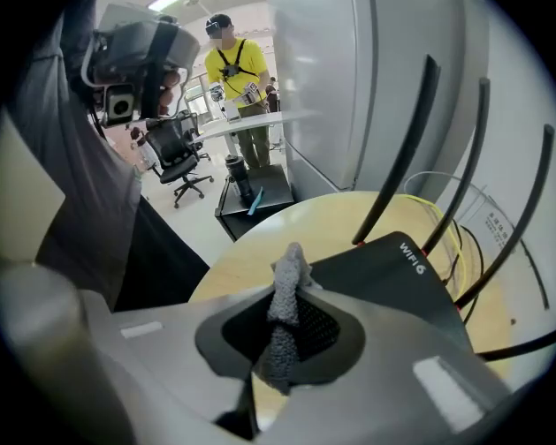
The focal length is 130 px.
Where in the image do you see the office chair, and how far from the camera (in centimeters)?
(178, 157), 151.3 cm
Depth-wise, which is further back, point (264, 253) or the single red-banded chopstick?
no single red-banded chopstick in view
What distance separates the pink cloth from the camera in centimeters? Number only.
not found
